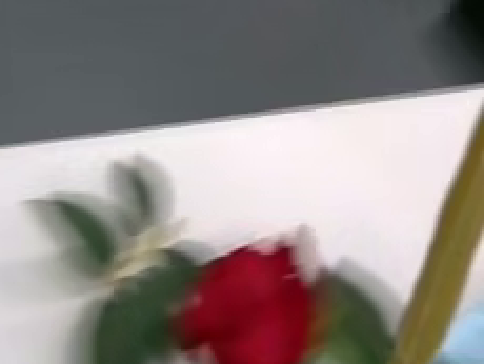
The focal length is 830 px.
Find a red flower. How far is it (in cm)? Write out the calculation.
Pixel: (259, 320)
Opposite edges: (207, 267), (299, 362)
Size in the image = sqrt((299 - 207)^2 + (362 - 267)^2) = 132 px
True size ≈ 6.4 cm
Depth = focal length * true size / size in the image = 830 * 6.4 / 132 = 40.2 cm
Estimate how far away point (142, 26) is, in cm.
201.6
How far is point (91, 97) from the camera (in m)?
1.76
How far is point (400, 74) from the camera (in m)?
2.32
